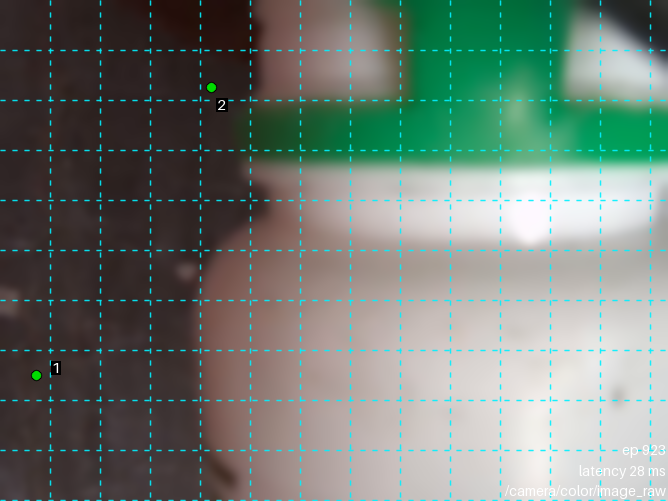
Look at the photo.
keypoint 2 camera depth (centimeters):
16
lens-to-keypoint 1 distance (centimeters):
17
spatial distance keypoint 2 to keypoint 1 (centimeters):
8
